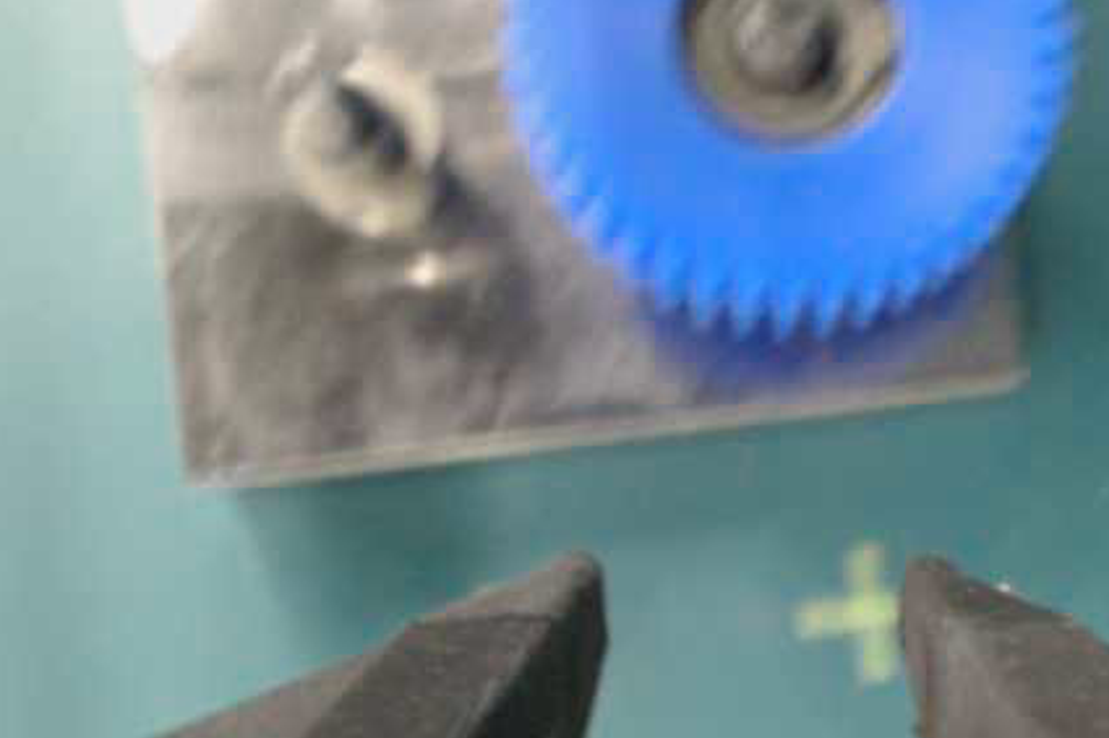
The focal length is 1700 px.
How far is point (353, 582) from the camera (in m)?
0.31
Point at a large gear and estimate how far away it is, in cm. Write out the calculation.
Pixel: (765, 215)
Endpoints: (517, 122), (1058, 122)
Span in the image = 1058 − 517 = 541 px
Actual span ≈ 7.7 cm
Depth = focal length × actual span / span in the image = 1700 × 7.7 / 541 = 24.2 cm
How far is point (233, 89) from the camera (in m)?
0.30
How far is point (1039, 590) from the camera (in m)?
0.31
